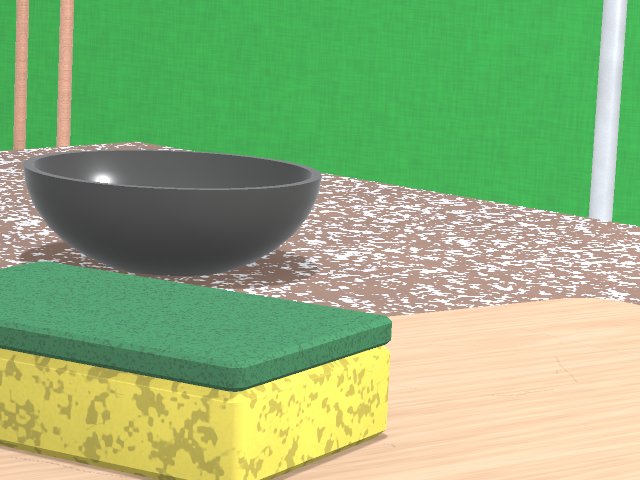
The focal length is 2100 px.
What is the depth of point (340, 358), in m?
0.45
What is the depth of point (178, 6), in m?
3.50
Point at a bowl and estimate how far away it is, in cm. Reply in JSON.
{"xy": [167, 214], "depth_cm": 62.4}
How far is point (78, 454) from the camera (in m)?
0.43
